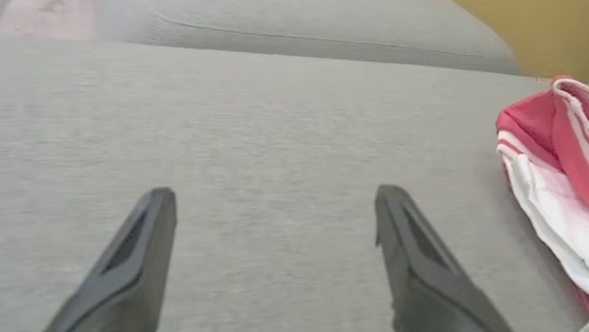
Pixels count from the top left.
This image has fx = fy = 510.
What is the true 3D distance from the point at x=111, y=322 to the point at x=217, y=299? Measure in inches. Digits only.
4.3
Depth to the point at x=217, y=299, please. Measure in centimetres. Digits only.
17.9
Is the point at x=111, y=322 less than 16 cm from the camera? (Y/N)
Y.
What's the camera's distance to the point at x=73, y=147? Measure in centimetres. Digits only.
23.2
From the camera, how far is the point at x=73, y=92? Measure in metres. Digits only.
0.277
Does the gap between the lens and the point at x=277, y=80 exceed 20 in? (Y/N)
N.
